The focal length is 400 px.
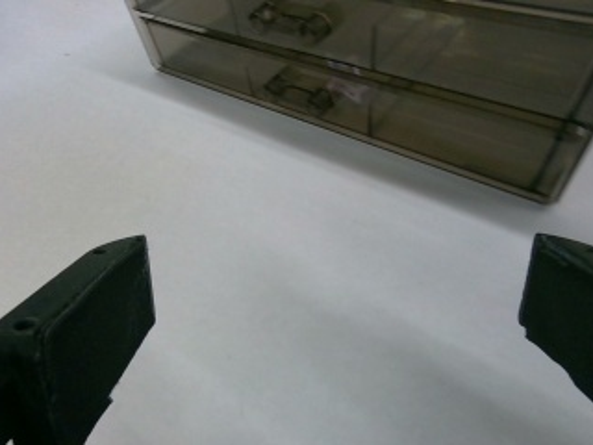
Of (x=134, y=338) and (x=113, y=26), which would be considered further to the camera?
(x=113, y=26)

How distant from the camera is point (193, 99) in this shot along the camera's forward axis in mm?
234

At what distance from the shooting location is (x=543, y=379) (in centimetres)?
12.0

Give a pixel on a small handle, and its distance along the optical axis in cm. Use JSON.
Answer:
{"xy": [302, 95], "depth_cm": 19.4}

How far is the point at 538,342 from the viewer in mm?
89

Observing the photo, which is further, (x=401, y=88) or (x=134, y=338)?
(x=401, y=88)

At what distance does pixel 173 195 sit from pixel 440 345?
13.0 cm

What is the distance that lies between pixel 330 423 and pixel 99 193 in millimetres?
150

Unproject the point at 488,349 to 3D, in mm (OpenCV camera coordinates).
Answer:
(61, 40, 127)

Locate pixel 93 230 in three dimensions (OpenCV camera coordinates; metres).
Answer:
(-0.091, 0.004, 0.181)

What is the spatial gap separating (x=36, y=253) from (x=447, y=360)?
0.566 feet

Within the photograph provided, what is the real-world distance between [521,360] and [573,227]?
0.060 metres

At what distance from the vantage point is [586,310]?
74mm

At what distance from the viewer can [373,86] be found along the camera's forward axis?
16.7cm

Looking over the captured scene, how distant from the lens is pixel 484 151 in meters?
0.158

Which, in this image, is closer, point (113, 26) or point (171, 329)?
point (171, 329)

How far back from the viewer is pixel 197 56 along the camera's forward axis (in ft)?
0.728

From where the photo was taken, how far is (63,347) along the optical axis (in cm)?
6.1
